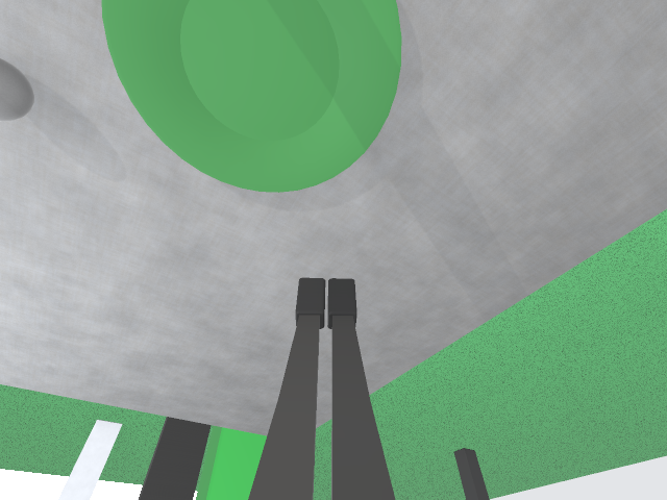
Q: Which lies at a shorter distance from the camera: pixel [647, 251] or the plate at [260, 82]?
A: Going with the plate at [260, 82].
Q: please estimate depth for pixel [180, 472]
In mm, please.
A: Depth: 1217mm.
Q: Give the depth of pixel [627, 41] relative to the camera. In mm, please.
A: 235mm or so.
Q: For this image, determine the depth of pixel [216, 388]. In mm, please.
A: 591mm from the camera.
Q: Given pixel [567, 245] and pixel [560, 15], return the one farther from the camera.
A: Pixel [567, 245] sits farther back.
Q: Give me the range from the camera to pixel [212, 439]. In mm, please.
A: 1545mm.
